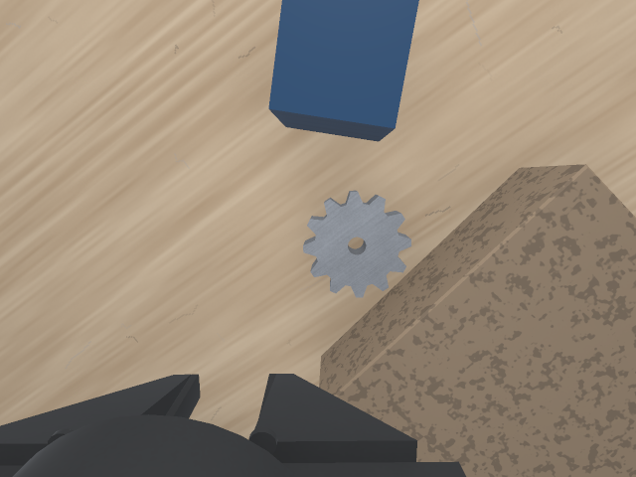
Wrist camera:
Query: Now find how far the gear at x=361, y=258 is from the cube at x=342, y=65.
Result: 0.073m
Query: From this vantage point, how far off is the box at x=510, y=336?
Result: 0.117m
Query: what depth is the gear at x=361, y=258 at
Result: 0.144m
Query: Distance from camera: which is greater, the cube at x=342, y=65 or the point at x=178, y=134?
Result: the point at x=178, y=134
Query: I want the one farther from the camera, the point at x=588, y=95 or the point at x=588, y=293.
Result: the point at x=588, y=95
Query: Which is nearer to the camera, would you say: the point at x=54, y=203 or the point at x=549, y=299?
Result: the point at x=549, y=299
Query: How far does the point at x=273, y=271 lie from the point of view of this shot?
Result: 0.159m
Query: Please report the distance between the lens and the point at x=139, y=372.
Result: 0.171m
